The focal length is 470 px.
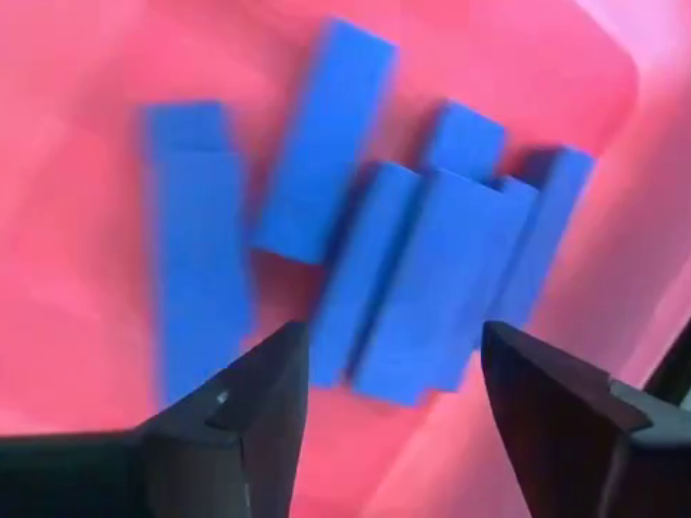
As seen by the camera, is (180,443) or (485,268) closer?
(180,443)

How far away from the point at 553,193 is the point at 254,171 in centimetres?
10.5

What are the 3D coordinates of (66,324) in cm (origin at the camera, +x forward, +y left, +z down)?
(16.3, 9.5, 2.3)

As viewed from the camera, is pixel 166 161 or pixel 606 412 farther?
pixel 166 161

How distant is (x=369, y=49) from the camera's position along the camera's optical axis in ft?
0.50

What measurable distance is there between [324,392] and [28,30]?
0.16 m

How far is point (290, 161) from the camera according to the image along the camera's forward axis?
0.15 metres

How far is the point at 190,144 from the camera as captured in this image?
143mm

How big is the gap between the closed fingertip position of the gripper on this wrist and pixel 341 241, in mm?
55

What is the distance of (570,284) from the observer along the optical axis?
0.624ft

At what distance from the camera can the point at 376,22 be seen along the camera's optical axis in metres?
0.16

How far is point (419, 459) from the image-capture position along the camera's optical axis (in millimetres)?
195

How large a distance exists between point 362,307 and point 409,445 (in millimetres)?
77

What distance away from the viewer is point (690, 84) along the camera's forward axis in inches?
7.23

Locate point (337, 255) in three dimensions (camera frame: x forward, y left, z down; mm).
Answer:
(155, 2, -1)

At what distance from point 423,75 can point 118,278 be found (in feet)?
0.42

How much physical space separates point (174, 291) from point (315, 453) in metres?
0.09

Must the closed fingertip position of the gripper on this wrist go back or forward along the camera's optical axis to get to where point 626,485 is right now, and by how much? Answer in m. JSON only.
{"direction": "back", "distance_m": 0.050}

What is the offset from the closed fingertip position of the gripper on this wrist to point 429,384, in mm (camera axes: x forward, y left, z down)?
(51, -14, 24)

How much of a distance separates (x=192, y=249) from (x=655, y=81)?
186 millimetres

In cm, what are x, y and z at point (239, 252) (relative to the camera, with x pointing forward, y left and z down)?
(14.2, 3.2, -0.2)

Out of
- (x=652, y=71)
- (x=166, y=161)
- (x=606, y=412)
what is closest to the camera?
(x=606, y=412)

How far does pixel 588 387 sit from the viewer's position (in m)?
0.07

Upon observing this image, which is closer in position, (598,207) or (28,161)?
(28,161)

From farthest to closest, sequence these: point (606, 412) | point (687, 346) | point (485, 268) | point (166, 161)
point (687, 346)
point (485, 268)
point (166, 161)
point (606, 412)

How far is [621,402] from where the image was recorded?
67mm

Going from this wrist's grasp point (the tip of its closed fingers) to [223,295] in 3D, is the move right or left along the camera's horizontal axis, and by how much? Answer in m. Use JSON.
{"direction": "left", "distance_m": 0.051}
